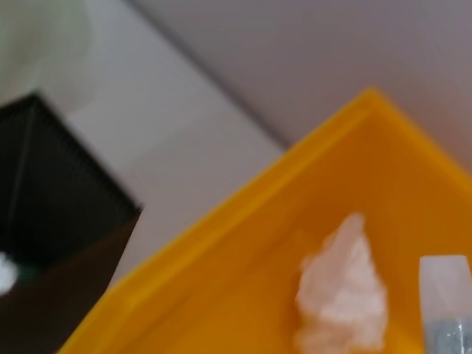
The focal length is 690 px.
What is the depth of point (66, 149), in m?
0.296
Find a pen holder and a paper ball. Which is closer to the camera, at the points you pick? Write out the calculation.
Pen holder: pixel (41, 216), depth ≈ 33.0 cm
Paper ball: pixel (340, 289), depth ≈ 36.7 cm
Comparison: 33.0 < 36.7
Closer to the camera: pen holder
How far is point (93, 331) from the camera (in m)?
0.247
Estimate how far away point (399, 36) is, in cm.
38.7
